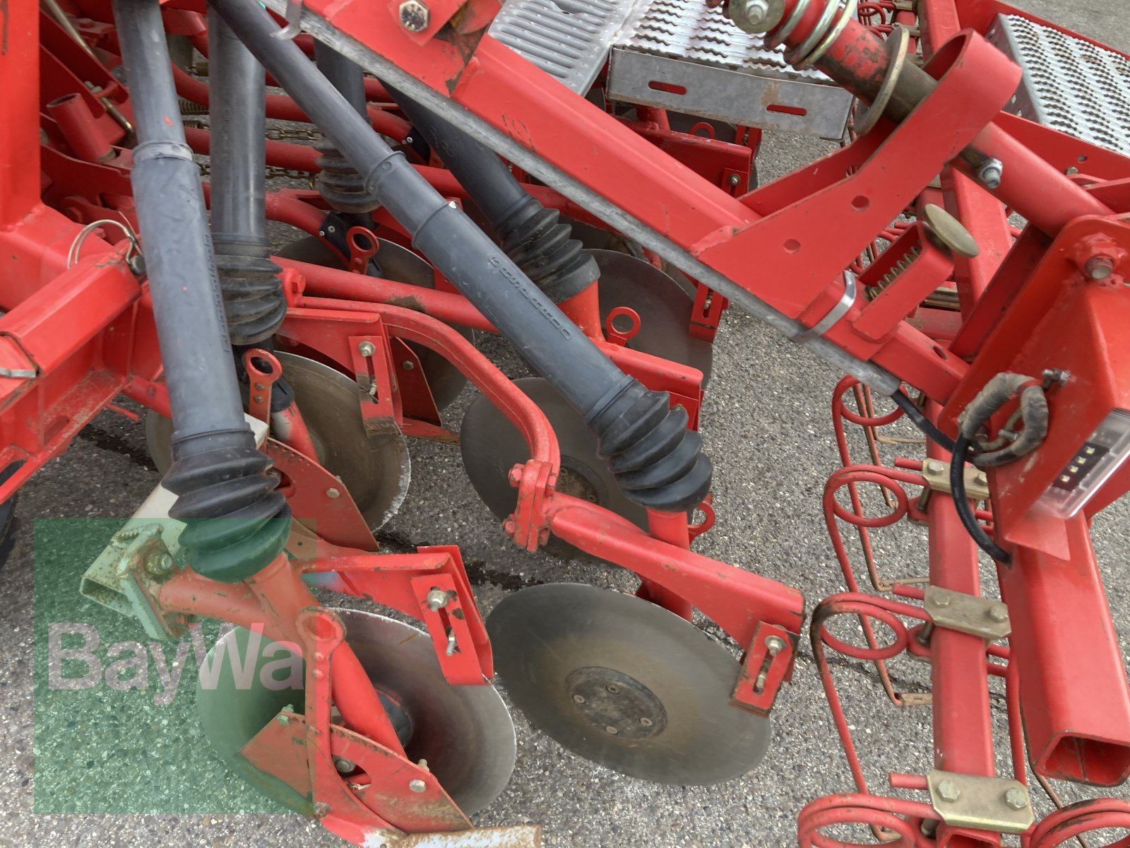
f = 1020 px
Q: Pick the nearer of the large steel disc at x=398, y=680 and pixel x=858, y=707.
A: large steel disc at x=398, y=680
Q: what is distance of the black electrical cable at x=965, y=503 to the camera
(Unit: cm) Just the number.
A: 95.8
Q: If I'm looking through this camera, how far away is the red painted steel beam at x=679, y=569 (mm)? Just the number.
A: 1005
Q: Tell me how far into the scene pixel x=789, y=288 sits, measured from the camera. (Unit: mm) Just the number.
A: 930
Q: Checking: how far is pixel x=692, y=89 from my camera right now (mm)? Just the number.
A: 1281
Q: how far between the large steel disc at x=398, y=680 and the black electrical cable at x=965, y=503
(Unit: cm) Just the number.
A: 60.8
